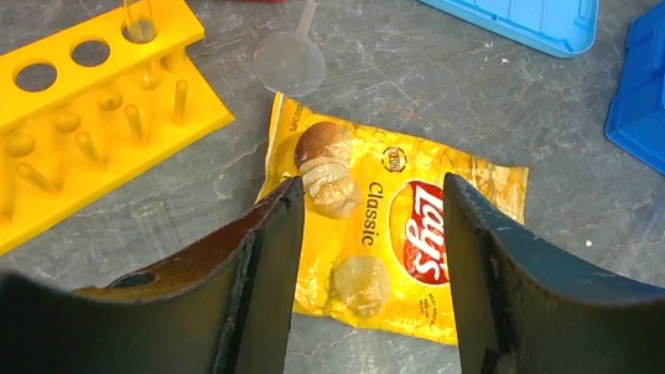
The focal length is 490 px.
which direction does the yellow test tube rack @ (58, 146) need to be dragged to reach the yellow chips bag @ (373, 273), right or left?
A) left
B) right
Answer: B)
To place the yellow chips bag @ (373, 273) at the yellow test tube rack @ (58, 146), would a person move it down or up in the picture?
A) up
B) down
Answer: A)
